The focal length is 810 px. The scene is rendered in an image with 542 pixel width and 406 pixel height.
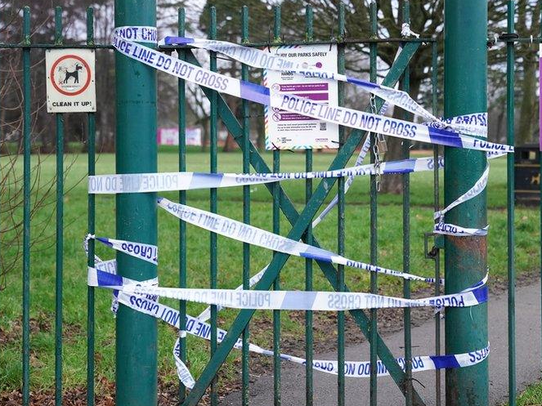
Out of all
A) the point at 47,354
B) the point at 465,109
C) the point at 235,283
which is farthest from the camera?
the point at 235,283

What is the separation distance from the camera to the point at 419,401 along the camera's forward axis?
4.47 metres

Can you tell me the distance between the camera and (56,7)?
4.40 metres

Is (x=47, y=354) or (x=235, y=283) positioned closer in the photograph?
(x=47, y=354)

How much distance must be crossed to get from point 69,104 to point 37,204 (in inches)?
70.8

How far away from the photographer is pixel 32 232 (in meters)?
11.9

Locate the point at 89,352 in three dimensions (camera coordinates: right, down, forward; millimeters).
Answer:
(-999, 824, 4541)

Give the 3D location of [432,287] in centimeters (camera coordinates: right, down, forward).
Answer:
(181, 95, 907)

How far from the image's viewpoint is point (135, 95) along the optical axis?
4.45 metres

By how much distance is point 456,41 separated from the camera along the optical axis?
428 cm

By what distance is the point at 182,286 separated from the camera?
15.3 ft

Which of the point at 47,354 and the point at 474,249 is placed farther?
the point at 47,354

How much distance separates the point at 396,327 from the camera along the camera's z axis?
7407 mm

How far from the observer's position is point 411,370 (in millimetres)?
4435

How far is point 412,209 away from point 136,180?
12.8 meters

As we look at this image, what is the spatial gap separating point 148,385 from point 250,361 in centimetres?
188

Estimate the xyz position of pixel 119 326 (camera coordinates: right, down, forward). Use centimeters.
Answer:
(-83, 68, 453)

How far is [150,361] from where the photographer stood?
4538 mm

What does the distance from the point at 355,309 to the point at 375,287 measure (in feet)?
0.65

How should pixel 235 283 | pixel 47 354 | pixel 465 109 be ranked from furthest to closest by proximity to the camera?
pixel 235 283
pixel 47 354
pixel 465 109

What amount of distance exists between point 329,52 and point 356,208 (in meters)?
11.7

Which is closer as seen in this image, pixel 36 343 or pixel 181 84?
pixel 181 84

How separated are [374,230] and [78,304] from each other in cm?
402
